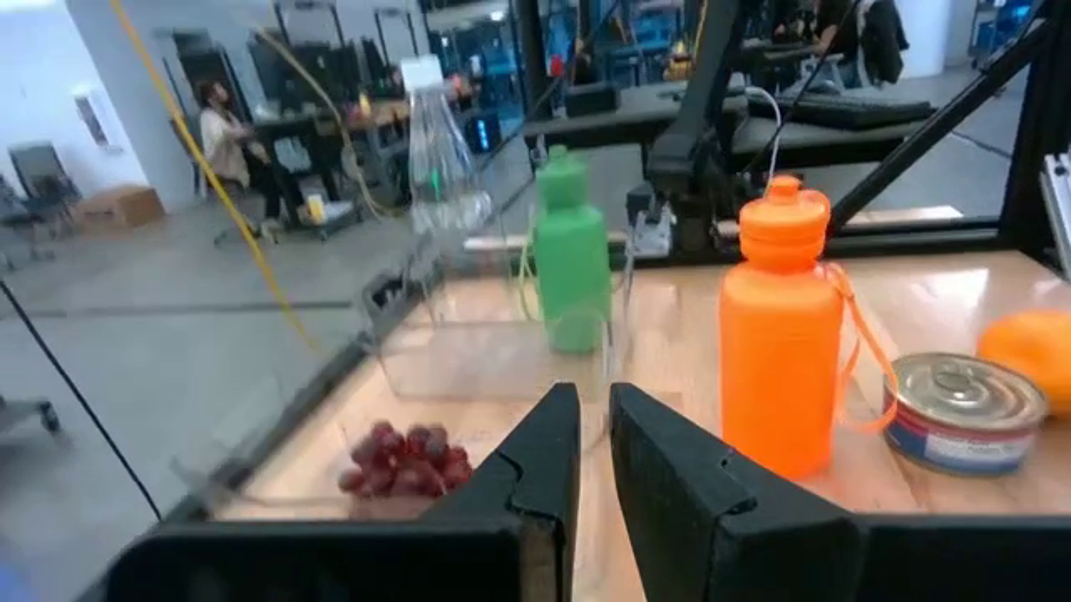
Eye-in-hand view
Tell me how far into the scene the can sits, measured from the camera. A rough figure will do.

0.33 meters

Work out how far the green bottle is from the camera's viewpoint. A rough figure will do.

0.50 meters

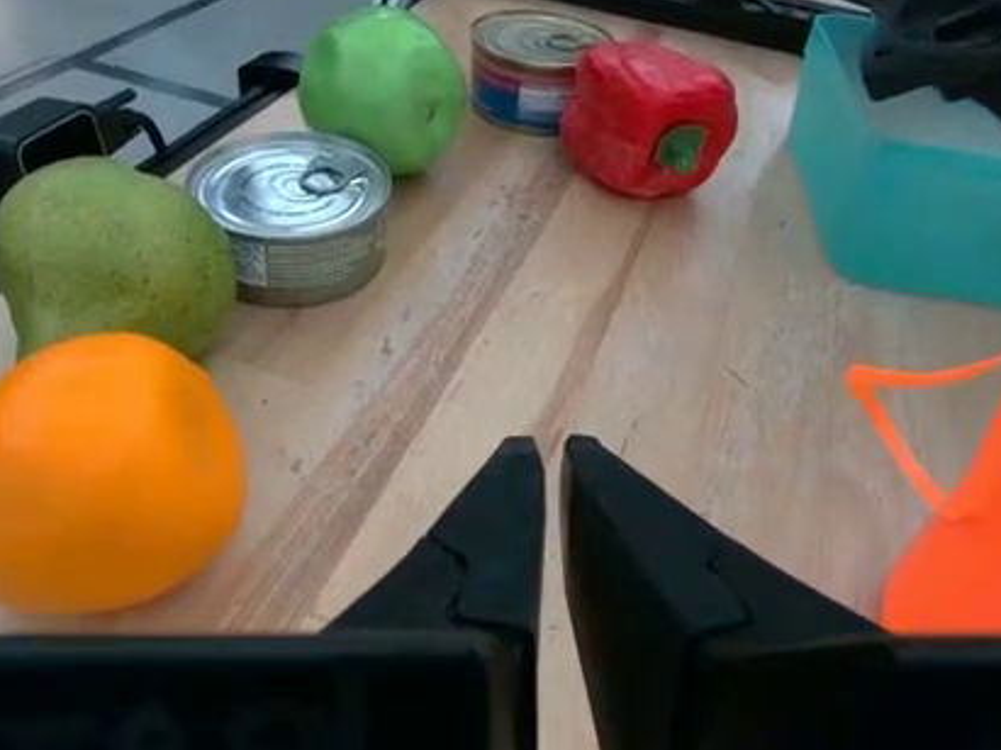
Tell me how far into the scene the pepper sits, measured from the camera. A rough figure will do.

0.38 meters

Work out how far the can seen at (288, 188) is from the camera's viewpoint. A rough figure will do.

0.34 meters

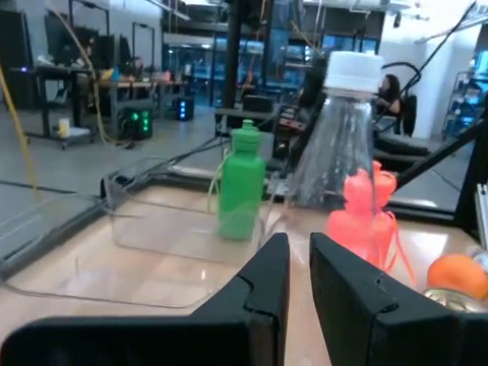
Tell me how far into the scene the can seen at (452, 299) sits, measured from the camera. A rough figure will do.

0.39 meters

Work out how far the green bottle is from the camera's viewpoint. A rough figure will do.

0.52 meters

